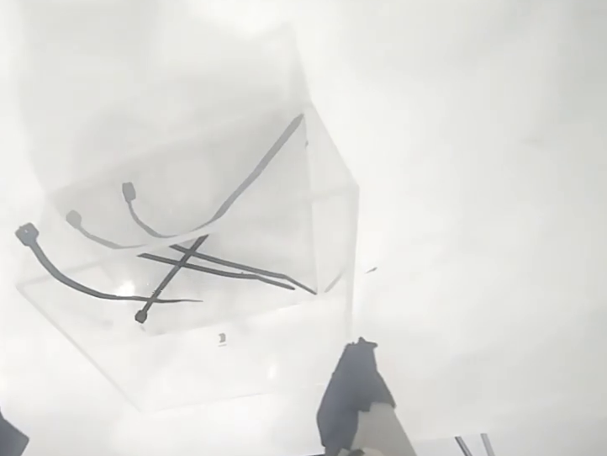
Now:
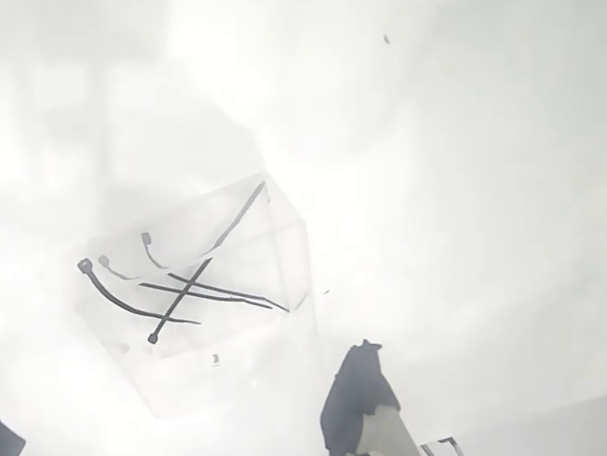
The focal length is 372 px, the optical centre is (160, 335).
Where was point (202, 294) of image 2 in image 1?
[204, 268]
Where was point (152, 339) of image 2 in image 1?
[140, 317]
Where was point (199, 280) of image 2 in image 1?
[202, 249]
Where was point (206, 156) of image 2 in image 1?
[219, 70]
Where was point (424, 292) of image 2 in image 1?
[503, 279]
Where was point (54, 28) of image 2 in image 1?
out of view
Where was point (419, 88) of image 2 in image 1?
out of view
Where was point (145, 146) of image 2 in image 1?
[126, 49]
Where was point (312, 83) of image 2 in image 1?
out of view
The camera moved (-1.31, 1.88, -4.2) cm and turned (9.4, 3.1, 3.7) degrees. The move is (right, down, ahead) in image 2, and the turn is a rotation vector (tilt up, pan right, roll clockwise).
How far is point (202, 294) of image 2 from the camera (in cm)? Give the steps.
Same point in image 1: (204, 268)
Lens distortion: small
Without the rotation = (204, 268) rotated by (-9.4, -3.1, -3.7) degrees = (181, 328)
Parallax in y = 328 - 294 = 34 px
Pixels from centre = 328 - 335 = -7 px
Depth = (focal length * move down - pixels from centre * move ahead) / parallax = (372 * 1.88 - (-7) * (-4.2)) / 34 = (699.36 - 29.4) / 34 = 669.96 / 34 = 19.7 cm
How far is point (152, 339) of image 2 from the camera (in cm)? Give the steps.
Same point in image 1: (140, 317)
Lens distortion: small
Without the rotation = (140, 317) rotated by (-9.4, -3.1, -3.7) degrees = (120, 380)
Parallax in y = 380 - 339 = 41 px
Pixels from centre = 380 - 335 = 45 px
Depth = (focal length * move down - pixels from centre * move ahead) / parallax = (372 * 1.88 - 45 * (-4.2)) / 41 = (699.36 - (-189)) / 41 = 888.36 / 41 = 21.7 cm
